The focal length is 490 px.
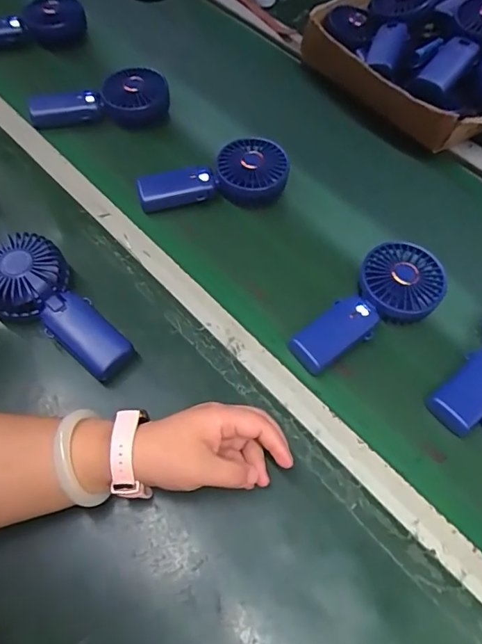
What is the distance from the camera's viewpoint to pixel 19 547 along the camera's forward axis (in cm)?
40.0

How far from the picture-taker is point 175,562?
0.40 meters

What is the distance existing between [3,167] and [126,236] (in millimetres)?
157

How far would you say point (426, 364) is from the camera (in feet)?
1.64

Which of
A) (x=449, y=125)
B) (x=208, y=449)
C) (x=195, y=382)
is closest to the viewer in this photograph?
(x=208, y=449)

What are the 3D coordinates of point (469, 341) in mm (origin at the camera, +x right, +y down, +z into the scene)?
(232, 20, 505)

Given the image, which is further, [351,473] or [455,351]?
[455,351]

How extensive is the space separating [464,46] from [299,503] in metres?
0.60

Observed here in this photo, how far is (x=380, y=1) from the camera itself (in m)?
0.69

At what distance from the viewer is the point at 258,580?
398 mm

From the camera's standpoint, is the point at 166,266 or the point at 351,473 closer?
the point at 351,473

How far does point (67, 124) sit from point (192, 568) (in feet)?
1.69

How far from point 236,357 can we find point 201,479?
142mm

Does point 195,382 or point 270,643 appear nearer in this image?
point 270,643

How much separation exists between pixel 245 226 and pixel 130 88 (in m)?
0.22

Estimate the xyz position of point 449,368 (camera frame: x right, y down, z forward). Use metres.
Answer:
(0.208, 0.046, 0.499)

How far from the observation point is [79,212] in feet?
1.74

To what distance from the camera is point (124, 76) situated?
57.5cm

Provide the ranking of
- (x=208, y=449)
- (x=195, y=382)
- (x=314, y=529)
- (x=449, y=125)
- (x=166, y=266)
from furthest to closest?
(x=449, y=125) > (x=166, y=266) > (x=195, y=382) > (x=314, y=529) > (x=208, y=449)

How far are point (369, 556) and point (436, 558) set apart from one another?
5.7cm

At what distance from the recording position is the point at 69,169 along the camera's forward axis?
21.85 inches

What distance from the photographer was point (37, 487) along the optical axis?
1.217 ft

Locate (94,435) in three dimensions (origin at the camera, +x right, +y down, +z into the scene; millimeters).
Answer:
(-115, 88, 388)
